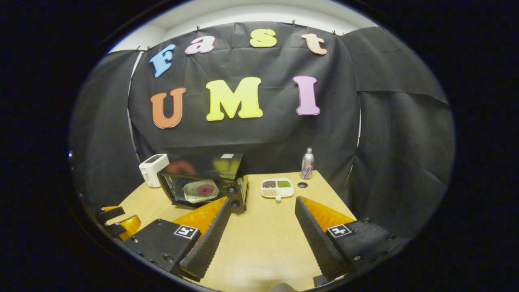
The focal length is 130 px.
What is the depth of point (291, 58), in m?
0.651
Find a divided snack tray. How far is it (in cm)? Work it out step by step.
Pixel: (274, 190)
Edges: (260, 190), (293, 190)
Span in the image = 293 - 260 = 33 px
Physical span ≈ 15.8 cm
Distance = focal length * physical span / span in the image = 130 * 15.8 / 33 = 62.2 cm
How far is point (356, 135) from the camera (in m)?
0.777
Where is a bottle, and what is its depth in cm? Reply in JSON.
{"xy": [307, 166], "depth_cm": 64.6}
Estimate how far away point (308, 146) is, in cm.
80.9
